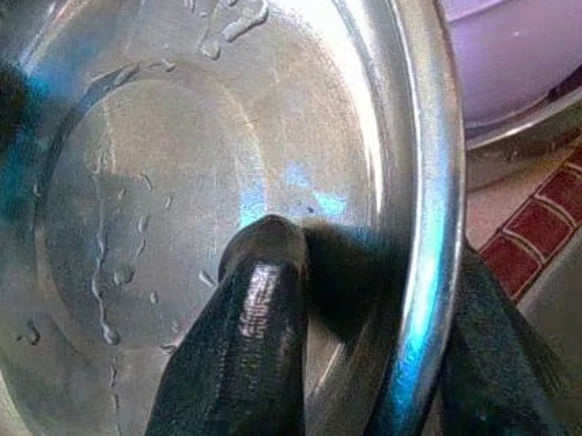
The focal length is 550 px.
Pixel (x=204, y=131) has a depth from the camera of 120 mm.
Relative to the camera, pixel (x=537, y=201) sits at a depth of 200 mm.
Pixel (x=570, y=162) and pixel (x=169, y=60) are 158 mm apart.
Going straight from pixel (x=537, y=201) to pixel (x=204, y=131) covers 137 mm.
